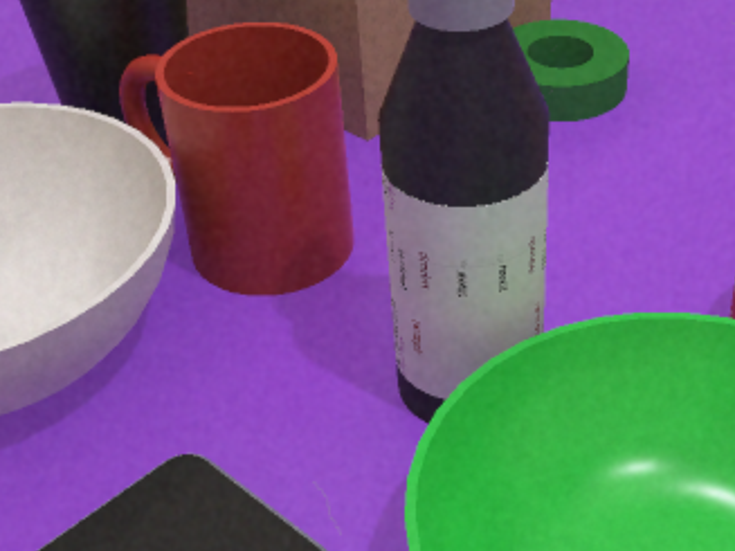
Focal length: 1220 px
What depth does the camera see the bowl at (697, 540) at? I need it in meters. A rough figure will do. Use a full sentence.
The scene depth at the bowl at (697, 540) is 0.37 m.
Tell me the distance from the viewpoint to the bottle at (461, 176). I need it in meters. A rough figure will do. Use a full sentence.
The distance between the lens and the bottle at (461, 176) is 0.35 m.
For this image, is the camera closer to the spot at pixel (385, 468) or not, when compared with the cup at (104, 10)?
Yes
Tell me the distance from the viewpoint to the spot at pixel (713, 549). I need it in meters. A rough figure will do. Use a full sentence.
The distance from the camera to the spot at pixel (713, 549) is 0.37 m.
Checking: how far is the spot at pixel (70, 430) from my camera right now? I need it in meters. A rough figure will do. Use a full sentence.
From where the picture was taken, the spot at pixel (70, 430) is about 0.43 m away.
